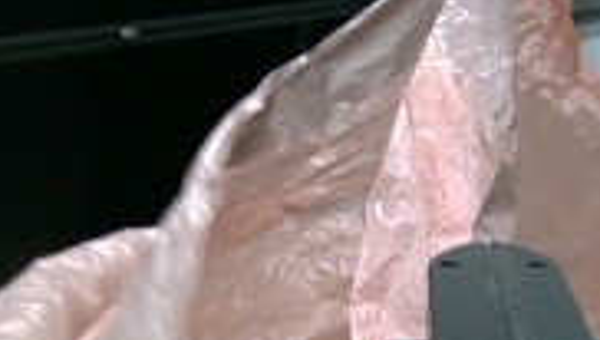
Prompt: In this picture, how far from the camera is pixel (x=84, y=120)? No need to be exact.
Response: 1.43 m

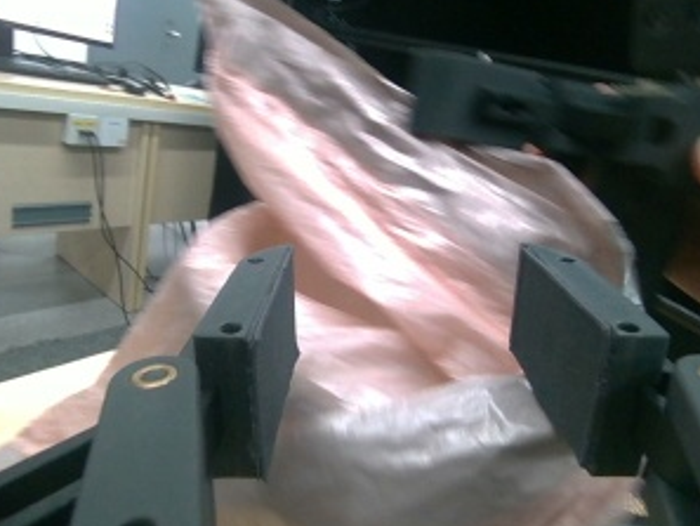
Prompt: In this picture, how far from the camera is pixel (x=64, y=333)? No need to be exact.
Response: 1.60 m

